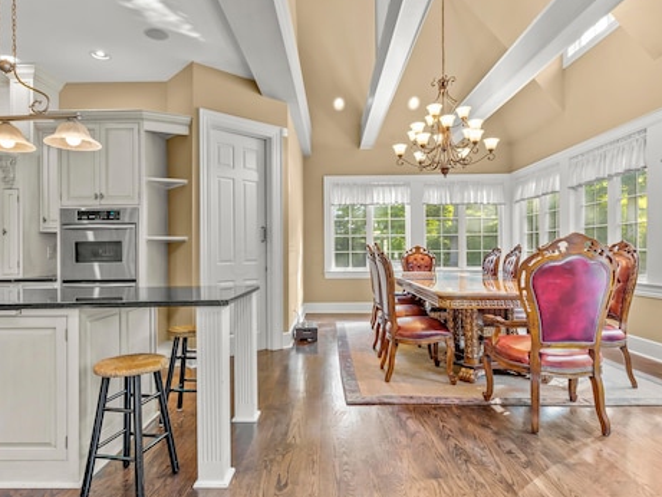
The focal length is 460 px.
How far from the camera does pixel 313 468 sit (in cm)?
221

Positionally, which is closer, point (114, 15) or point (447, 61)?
point (114, 15)

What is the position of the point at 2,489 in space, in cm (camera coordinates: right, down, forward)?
(-148, 108, 201)

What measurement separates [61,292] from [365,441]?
71.7 inches

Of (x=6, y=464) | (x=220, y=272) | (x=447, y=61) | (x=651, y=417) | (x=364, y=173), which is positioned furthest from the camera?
(x=364, y=173)

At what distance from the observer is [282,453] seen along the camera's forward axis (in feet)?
7.85

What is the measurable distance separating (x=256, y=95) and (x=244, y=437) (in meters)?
3.57

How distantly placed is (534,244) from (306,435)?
5805 mm

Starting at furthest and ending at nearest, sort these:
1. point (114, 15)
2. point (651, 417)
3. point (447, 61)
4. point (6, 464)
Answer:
point (447, 61), point (114, 15), point (651, 417), point (6, 464)

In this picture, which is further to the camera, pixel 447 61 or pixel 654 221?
pixel 447 61

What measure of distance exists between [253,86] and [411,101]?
3.21 m

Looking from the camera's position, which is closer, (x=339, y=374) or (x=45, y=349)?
(x=45, y=349)

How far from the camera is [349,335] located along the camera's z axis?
5.72 m

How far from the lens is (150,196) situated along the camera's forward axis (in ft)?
13.7

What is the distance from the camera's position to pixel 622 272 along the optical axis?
3.44 meters

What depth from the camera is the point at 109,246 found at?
13.2 ft

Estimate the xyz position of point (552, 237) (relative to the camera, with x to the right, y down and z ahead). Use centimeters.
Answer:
(316, -15, 669)

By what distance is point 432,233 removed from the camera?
26.4 feet

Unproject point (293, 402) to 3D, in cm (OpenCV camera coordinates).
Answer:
(-26, 109, 320)

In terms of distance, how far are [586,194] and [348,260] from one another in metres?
3.73

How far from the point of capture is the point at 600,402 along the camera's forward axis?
2635 mm

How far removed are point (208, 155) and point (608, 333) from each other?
3656 millimetres

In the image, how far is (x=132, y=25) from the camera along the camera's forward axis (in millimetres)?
3716
